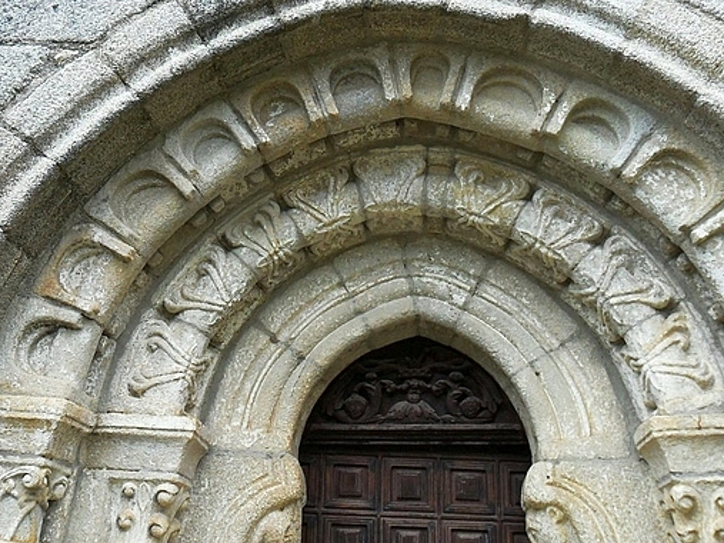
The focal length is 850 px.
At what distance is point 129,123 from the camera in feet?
9.39

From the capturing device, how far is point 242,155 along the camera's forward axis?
120 inches

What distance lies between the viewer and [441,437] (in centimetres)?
329

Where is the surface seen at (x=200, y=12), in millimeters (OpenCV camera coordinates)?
(-545, -875, 2842)

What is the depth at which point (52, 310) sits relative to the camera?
2.85 meters

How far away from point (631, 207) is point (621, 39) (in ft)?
1.90

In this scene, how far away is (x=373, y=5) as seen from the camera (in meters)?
2.86

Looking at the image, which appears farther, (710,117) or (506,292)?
(506,292)

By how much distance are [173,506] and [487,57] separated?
1878 millimetres

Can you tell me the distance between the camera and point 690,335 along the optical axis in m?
2.85

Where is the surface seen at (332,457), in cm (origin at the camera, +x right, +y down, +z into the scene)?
(-12, 72, 333)

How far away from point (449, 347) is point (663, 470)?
96 centimetres

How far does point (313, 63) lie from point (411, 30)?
14.7 inches

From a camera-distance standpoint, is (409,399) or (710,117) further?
(409,399)

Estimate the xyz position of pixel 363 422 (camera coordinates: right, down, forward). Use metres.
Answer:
(0.00, 0.59, 3.33)

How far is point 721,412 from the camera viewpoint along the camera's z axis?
2718 millimetres

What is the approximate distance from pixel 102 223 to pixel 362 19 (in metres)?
1.15

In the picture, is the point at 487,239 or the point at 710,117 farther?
the point at 487,239

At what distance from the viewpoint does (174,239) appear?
3.09 metres

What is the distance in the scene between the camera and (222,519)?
2.92 metres

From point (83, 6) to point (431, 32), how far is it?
122cm
